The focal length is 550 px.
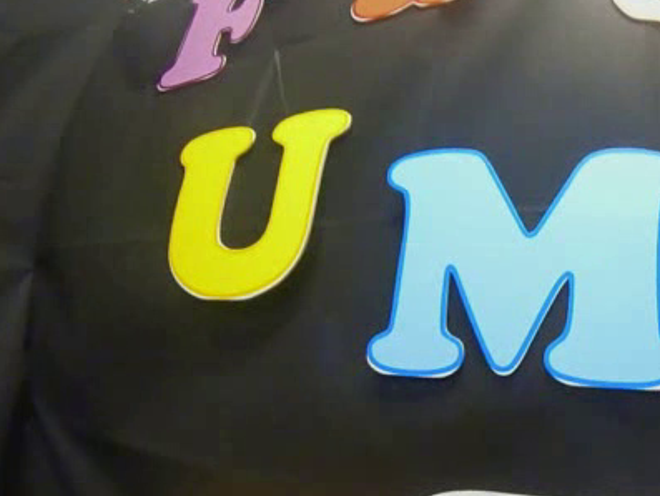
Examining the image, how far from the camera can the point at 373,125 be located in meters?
0.709

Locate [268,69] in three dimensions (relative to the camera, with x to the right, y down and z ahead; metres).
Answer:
(-0.130, -0.344, 0.865)

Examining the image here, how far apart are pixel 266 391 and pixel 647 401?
1.591ft

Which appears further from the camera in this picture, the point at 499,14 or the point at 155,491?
the point at 155,491

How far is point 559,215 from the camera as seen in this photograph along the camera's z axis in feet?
1.735

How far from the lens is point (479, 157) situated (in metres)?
0.605

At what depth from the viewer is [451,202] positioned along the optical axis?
0.600 meters

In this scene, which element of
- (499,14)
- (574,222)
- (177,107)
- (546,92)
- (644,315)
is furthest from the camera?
(177,107)

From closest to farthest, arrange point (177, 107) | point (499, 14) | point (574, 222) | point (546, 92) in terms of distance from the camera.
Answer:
point (574, 222) → point (546, 92) → point (499, 14) → point (177, 107)

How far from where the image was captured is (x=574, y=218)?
519 millimetres

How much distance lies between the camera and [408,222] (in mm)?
623

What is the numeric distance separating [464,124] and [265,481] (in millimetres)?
602

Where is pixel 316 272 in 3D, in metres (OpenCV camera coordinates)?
(-0.017, 0.034, 0.684)

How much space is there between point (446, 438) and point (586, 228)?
1.023 feet

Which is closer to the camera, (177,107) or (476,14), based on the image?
(476,14)

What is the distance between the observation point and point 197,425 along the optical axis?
0.755 meters

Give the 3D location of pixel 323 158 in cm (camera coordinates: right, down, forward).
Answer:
(-1.6, -13.7, 72.6)

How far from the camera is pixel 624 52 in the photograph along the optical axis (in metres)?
0.572

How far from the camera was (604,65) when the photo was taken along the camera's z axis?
0.578 meters

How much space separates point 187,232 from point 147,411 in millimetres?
319

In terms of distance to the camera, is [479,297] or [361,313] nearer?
[479,297]

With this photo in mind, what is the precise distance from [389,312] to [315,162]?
0.264 m

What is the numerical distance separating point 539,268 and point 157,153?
701 millimetres
